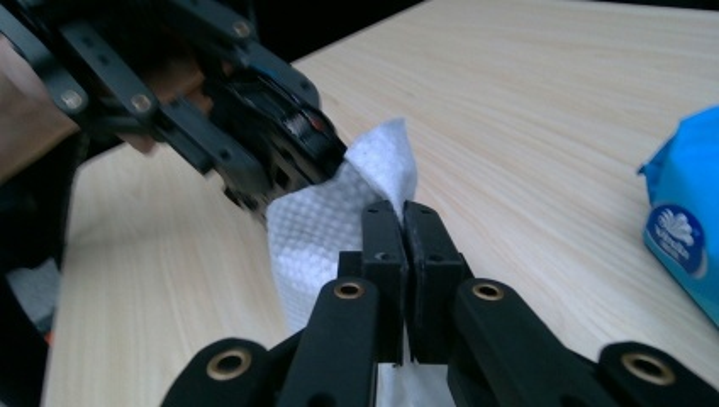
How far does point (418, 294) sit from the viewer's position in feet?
0.249

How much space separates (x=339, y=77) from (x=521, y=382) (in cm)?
43.8

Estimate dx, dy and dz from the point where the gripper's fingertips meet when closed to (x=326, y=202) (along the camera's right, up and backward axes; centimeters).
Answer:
(-1.9, 0.7, -0.5)

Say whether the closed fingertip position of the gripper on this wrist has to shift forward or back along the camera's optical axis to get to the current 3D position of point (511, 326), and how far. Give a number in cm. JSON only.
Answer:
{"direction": "back", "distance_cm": 5.4}

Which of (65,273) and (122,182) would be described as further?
(122,182)

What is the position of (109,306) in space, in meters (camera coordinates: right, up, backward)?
(-0.175, -0.072, -0.256)

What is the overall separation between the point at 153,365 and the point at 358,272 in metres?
0.189

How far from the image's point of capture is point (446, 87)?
0.362 metres

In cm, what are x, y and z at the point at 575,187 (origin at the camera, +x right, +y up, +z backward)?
(13.5, 1.0, -22.8)

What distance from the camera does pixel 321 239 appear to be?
124 mm

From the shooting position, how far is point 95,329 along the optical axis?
24.3 centimetres

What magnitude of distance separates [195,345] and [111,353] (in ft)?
0.194

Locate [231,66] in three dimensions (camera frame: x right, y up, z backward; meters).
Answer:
(-0.051, 0.054, -0.146)

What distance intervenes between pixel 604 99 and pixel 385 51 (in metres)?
0.267

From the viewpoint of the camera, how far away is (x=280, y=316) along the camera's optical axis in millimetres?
214

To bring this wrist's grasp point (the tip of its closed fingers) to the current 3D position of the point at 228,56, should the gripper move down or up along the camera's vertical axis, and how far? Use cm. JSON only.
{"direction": "up", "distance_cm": 6.5}

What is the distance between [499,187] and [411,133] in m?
0.102

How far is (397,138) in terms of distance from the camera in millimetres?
130

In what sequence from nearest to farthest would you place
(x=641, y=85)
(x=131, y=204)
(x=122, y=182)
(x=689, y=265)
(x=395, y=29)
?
(x=689, y=265) < (x=641, y=85) < (x=131, y=204) < (x=122, y=182) < (x=395, y=29)

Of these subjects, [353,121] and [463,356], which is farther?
[353,121]

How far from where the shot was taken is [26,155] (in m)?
0.220

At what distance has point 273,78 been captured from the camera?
117 mm

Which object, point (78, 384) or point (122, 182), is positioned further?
point (122, 182)

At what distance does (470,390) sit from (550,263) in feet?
0.498

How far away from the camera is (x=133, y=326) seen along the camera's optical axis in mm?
237

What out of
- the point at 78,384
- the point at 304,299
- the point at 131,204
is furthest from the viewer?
the point at 131,204

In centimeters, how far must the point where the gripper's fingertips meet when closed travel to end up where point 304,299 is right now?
3.9
